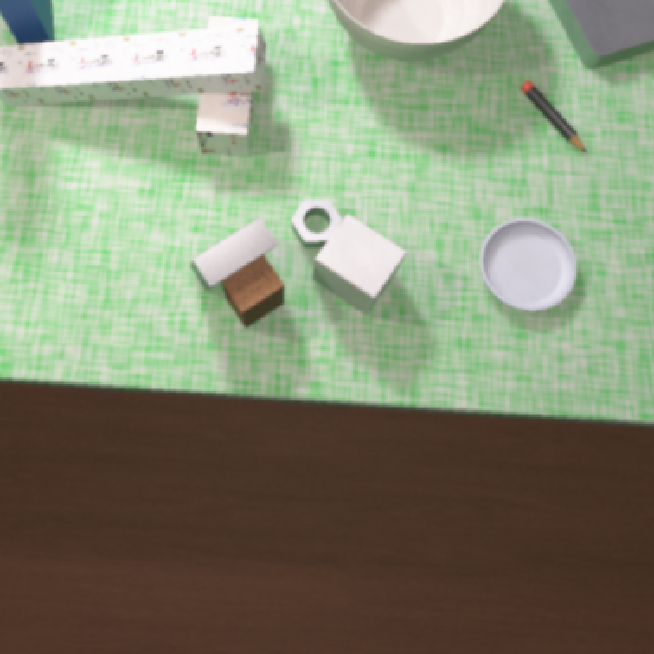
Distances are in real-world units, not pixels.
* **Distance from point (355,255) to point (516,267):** 15.7 cm
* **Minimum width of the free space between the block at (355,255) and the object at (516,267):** 7.1 cm
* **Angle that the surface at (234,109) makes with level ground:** 0°
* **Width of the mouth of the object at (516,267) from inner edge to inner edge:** 7.8 cm
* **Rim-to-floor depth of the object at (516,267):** 1.1 cm
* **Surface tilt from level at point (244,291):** 0°
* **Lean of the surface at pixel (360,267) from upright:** 90°
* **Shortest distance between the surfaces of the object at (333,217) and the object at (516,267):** 12.3 cm
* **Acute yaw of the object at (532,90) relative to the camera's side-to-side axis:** 54°
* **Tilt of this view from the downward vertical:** 13°
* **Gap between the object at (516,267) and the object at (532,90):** 8.7 cm
